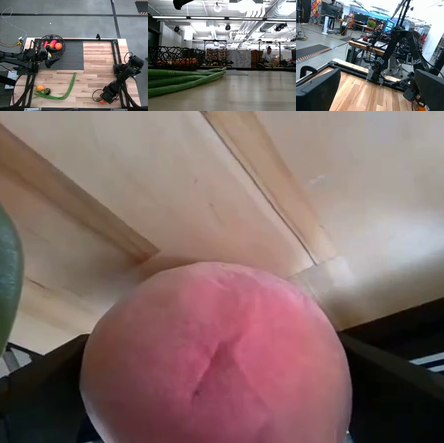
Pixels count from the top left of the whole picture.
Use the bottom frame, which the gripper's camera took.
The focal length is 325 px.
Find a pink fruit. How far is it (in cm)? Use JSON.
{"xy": [218, 372], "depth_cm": 7.2}
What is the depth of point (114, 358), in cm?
7.7
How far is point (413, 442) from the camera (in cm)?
6.7
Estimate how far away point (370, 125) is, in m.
0.07
